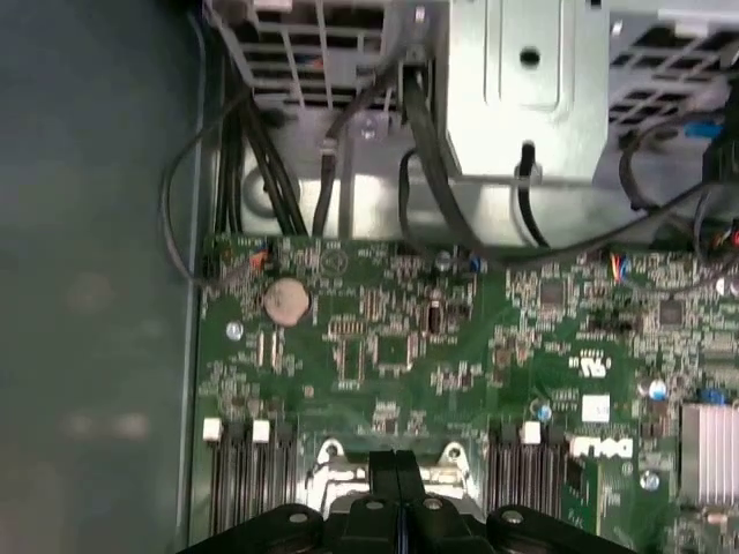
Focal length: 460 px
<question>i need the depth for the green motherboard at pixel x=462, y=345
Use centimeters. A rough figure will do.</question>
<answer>About 21 centimeters</answer>
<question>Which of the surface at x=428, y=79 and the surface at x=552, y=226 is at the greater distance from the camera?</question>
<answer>The surface at x=552, y=226</answer>
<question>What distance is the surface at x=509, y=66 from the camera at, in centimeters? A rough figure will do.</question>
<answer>About 13 centimeters</answer>
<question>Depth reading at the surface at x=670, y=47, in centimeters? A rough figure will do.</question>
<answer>About 16 centimeters</answer>
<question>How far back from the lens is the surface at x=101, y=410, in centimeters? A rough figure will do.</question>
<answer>About 13 centimeters</answer>
